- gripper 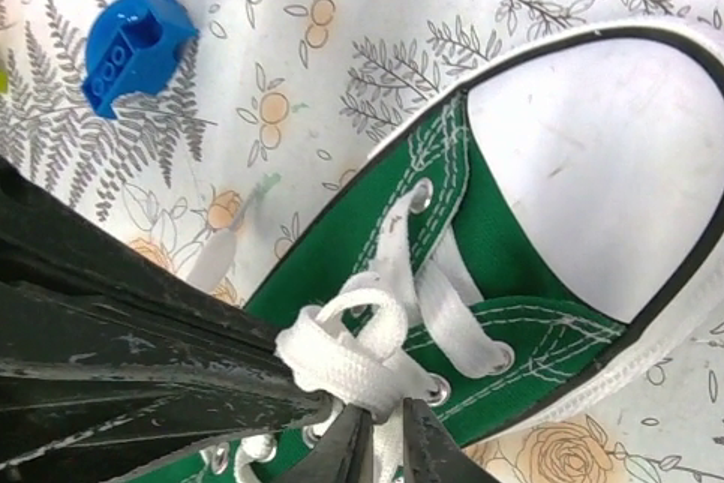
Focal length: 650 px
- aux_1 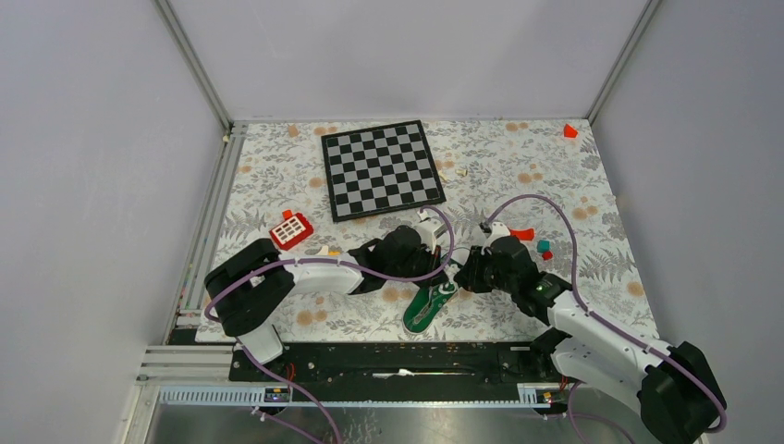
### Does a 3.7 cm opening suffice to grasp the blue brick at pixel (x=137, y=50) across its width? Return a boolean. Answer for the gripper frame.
false

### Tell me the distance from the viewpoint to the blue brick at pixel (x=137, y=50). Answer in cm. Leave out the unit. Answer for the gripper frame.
24

